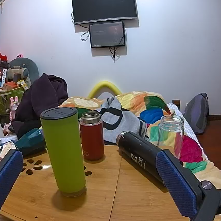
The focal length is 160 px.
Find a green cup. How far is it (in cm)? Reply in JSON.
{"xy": [63, 150], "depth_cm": 25.5}
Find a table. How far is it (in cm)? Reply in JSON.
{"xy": [143, 213], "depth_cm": 22.9}
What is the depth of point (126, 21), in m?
1.61
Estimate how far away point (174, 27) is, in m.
1.49
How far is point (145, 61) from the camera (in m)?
1.71
